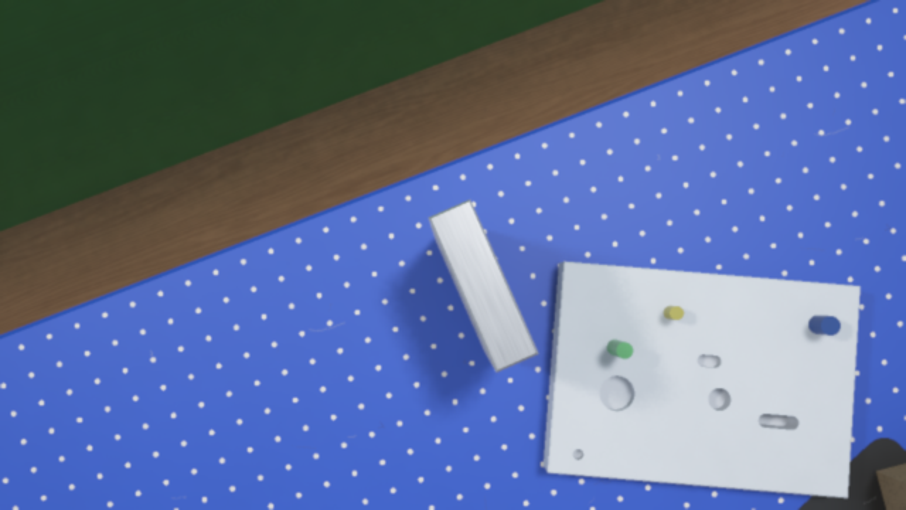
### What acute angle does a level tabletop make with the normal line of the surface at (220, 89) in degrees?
0°

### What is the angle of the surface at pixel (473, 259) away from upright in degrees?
90°

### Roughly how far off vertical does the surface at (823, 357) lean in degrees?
90°

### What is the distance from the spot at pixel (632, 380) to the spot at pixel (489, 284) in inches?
4 inches

